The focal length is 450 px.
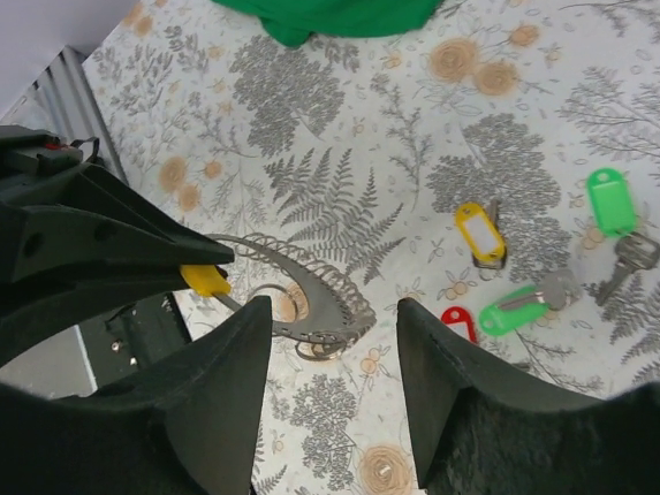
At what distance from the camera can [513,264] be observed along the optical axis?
31.2 cm

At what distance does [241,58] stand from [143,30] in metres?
0.178

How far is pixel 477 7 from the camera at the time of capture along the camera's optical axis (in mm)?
364

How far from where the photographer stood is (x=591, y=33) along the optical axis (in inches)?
12.59

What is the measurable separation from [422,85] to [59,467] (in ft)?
1.238

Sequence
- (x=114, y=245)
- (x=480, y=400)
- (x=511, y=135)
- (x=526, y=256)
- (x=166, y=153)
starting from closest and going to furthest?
(x=480, y=400), (x=114, y=245), (x=526, y=256), (x=511, y=135), (x=166, y=153)

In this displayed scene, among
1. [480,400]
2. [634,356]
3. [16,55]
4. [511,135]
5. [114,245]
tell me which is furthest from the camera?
[16,55]

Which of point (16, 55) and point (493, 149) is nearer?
point (493, 149)

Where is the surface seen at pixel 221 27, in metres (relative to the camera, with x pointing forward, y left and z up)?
(0.494, 0.119, 0.242)

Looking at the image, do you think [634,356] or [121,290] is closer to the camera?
[121,290]

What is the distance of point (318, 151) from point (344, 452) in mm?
251

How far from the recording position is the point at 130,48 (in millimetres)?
560

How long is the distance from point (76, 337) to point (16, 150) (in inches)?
15.57

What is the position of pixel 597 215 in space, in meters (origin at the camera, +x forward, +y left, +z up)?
(0.294, -0.177, 0.021)

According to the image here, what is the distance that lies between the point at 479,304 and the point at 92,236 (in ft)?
0.825

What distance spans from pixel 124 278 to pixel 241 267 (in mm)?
238

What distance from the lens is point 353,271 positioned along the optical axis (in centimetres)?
36.6

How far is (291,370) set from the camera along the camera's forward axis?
14.65 inches

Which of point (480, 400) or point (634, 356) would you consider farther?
point (634, 356)

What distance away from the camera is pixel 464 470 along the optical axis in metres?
0.071

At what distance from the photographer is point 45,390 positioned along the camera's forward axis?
501 millimetres

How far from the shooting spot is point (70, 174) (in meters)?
0.179

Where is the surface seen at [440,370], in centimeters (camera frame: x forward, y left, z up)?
(8.8, -2.2, -2.4)
